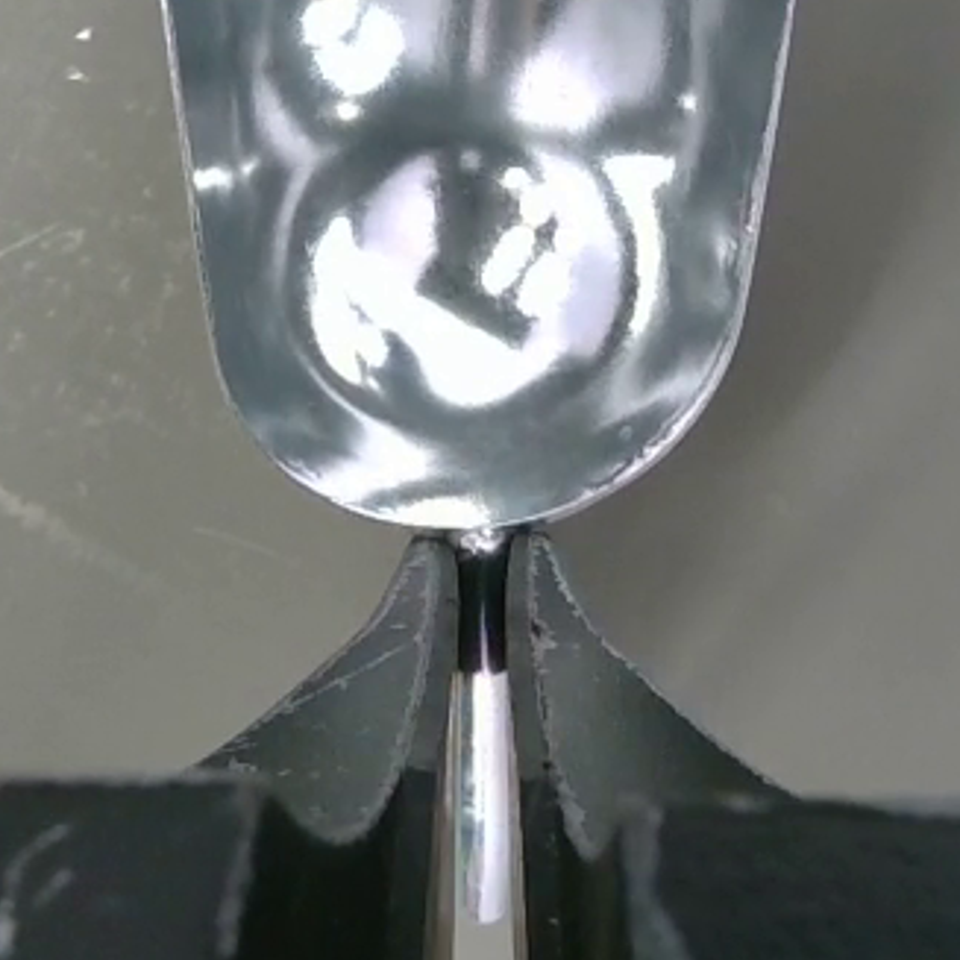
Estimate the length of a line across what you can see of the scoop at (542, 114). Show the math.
Real span: about 6.9 cm
Opposite edges: (180, 114), (773, 114)
Apparent span = 773 - 180 = 593 px
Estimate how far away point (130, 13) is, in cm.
15.0
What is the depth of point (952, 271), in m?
0.16
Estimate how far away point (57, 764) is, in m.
0.17
